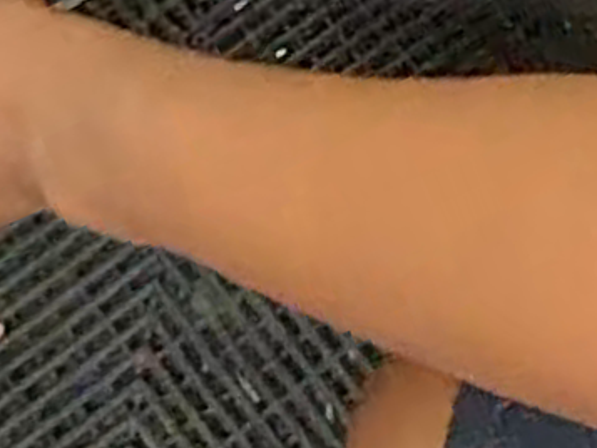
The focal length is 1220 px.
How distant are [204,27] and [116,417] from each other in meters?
0.231

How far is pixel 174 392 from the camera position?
0.669m

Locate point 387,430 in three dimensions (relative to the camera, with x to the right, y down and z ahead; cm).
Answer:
(2.6, 6.1, 35.5)

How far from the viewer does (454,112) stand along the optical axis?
1.035 feet

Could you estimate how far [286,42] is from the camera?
0.718 metres

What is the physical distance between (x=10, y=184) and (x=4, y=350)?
30.6 centimetres

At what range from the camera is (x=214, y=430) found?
26.13 inches

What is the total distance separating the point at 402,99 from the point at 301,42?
398 mm

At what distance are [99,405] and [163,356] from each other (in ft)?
0.142

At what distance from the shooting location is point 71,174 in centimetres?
36.8

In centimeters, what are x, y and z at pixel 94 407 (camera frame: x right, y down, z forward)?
(-11.1, 10.0, 66.9)

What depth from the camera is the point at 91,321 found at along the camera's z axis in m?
0.680

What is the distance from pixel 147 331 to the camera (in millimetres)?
676

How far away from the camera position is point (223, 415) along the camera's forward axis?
66.6 centimetres

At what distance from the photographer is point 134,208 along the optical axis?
0.358 m

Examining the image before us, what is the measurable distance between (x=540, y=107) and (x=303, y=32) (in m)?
0.424

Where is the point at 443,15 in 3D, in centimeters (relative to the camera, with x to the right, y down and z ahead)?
(8.4, -12.0, 71.4)
